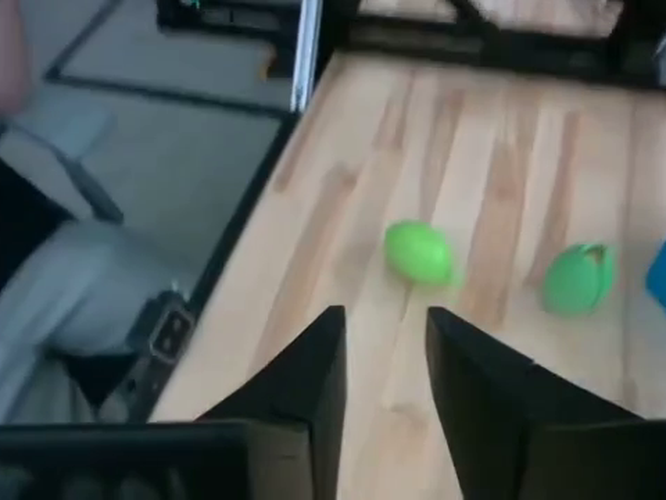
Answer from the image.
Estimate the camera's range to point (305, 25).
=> That's 0.543 m.
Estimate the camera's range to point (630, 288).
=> That's 0.395 m.
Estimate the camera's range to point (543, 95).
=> That's 0.526 m.
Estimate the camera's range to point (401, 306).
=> That's 0.419 m.
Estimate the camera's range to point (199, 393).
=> That's 0.406 m.
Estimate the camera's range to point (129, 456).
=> That's 0.037 m.
